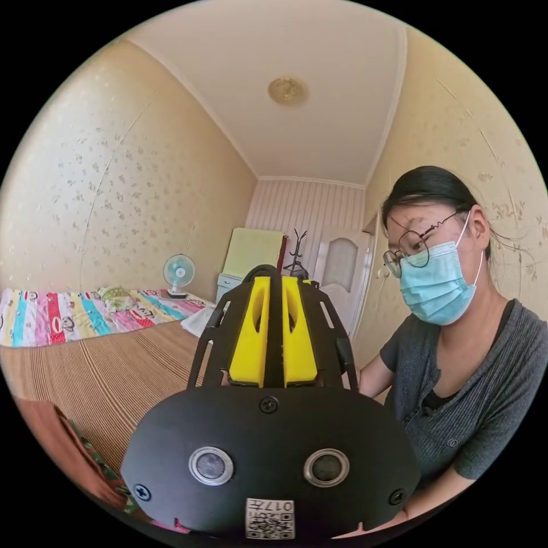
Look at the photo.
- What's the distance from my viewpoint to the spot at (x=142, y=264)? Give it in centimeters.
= 155.9
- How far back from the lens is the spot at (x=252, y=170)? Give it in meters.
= 3.297
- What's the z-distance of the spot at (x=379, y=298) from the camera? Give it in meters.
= 1.472
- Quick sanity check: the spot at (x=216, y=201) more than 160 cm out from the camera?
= Yes
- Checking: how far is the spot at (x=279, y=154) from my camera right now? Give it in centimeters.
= 262.8
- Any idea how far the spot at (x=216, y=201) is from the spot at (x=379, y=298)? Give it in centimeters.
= 286.1
